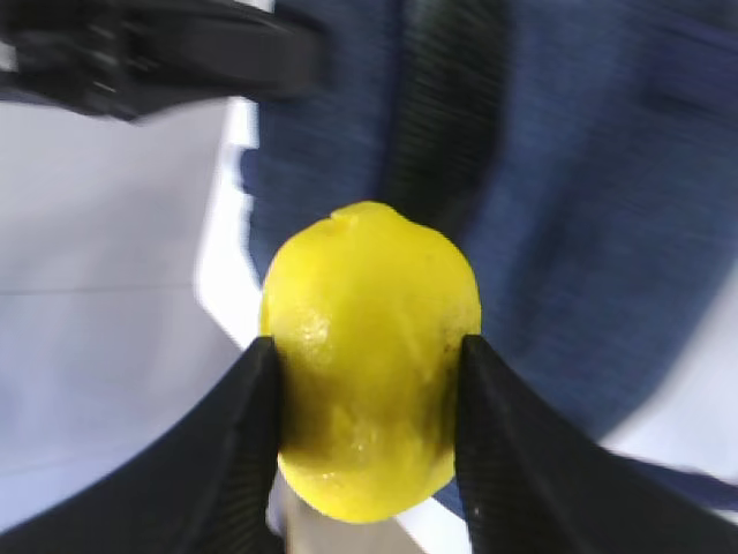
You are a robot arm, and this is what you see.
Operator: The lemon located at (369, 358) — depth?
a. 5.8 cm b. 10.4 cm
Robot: b. 10.4 cm
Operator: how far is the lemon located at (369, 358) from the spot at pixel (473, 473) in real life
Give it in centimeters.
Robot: 2.8 cm
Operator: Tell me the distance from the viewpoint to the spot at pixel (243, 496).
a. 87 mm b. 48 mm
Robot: a. 87 mm
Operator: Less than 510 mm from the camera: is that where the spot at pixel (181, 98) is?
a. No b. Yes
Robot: b. Yes
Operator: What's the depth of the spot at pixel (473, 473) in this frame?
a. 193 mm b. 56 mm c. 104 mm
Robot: c. 104 mm
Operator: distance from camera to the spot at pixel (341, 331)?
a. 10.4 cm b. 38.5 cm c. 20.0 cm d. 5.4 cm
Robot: a. 10.4 cm
